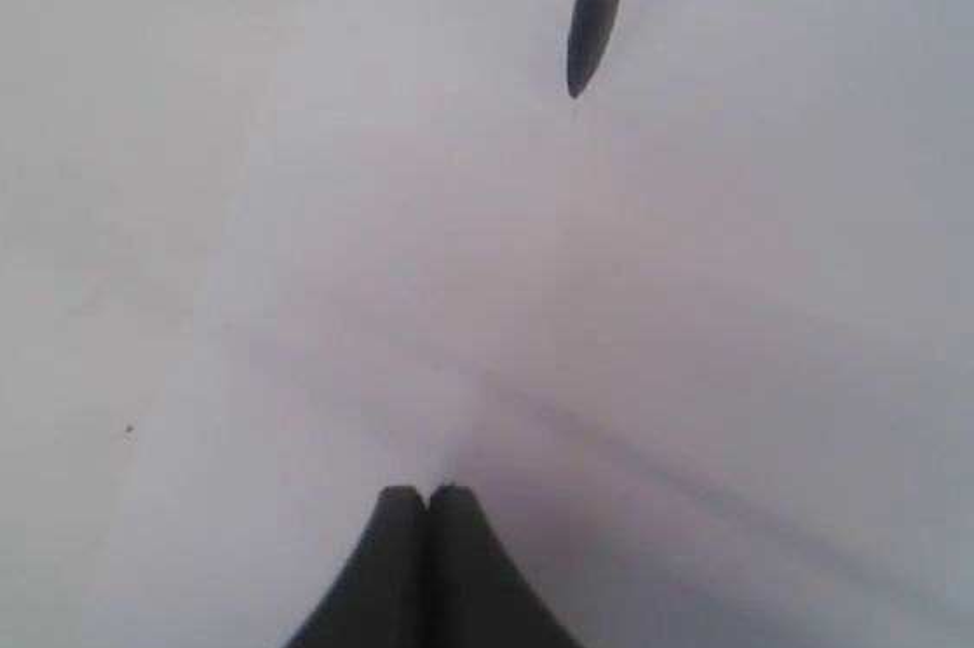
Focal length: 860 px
Q: What's the left-right and up-down distance between where the gripper is pointing and the paper at pixel (365, 256) (inches)?
A: left: 0.4 inches, up: 1.1 inches
Q: Along the gripper's pointing direction, would the paper at pixel (365, 256) lie beyond a 4.3 inches advance?
A: no
